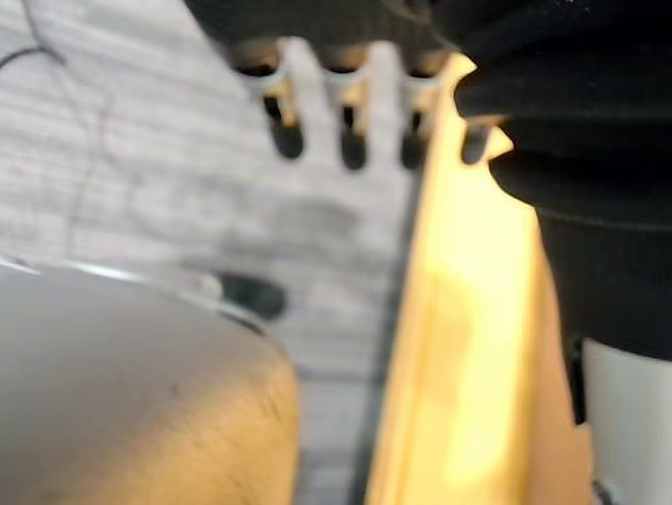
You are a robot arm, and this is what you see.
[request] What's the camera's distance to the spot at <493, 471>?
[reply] About 45.4 cm.
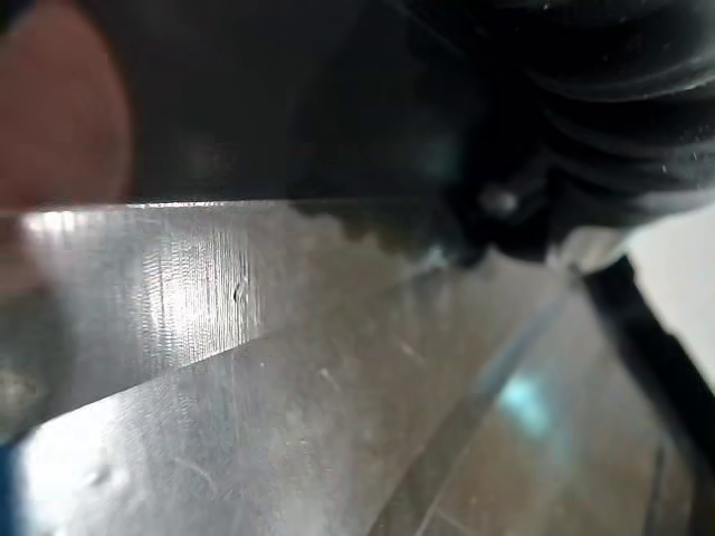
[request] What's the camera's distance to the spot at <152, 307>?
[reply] About 5.2 cm.
